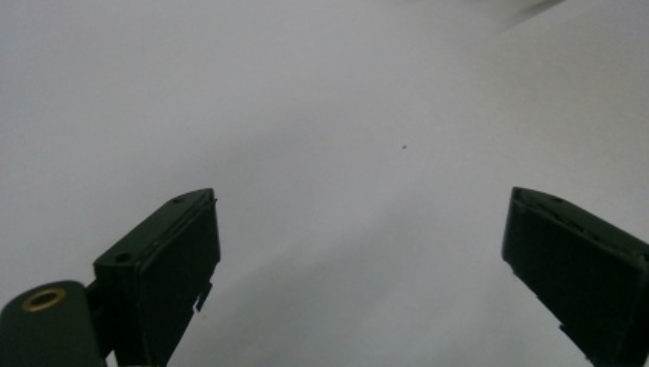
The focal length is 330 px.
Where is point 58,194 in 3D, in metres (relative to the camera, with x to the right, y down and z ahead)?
(-0.118, 0.005, 0.146)

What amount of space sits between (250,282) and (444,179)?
3.99 inches

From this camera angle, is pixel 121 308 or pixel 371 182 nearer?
pixel 121 308

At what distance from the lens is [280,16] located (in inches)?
9.15

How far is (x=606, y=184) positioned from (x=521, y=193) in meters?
0.119

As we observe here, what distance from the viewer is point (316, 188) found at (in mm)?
155

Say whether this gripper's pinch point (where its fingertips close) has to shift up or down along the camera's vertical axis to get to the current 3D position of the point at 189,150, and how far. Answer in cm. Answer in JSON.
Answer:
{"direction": "up", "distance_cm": 2.4}

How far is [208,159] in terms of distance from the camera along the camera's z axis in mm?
161

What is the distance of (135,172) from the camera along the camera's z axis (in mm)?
155

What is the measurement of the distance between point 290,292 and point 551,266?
8.7 centimetres

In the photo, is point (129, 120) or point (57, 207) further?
point (129, 120)

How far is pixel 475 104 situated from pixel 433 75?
0.032 m

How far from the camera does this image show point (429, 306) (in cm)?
12.8

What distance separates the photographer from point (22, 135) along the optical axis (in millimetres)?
164

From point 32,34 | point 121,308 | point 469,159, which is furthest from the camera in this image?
point 32,34

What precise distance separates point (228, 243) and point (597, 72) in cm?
25.2

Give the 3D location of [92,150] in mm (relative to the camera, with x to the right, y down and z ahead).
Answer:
(-113, -16, 160)

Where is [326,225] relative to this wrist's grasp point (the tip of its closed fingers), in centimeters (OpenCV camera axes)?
(-0.9, 1.1, 3.1)

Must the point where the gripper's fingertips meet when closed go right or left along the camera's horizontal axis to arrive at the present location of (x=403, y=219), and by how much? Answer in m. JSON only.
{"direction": "right", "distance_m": 0.025}

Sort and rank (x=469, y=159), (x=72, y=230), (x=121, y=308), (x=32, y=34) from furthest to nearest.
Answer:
(x=32, y=34), (x=469, y=159), (x=72, y=230), (x=121, y=308)

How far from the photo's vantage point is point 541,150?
0.175 m

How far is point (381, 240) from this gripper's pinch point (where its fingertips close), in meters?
0.036

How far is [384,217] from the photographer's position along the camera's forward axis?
0.486ft

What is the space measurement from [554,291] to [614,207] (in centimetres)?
11.8

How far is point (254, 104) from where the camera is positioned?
7.20 inches

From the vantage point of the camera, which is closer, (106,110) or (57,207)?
(57,207)

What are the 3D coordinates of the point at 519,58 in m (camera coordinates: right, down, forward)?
(0.130, -0.084, 0.220)
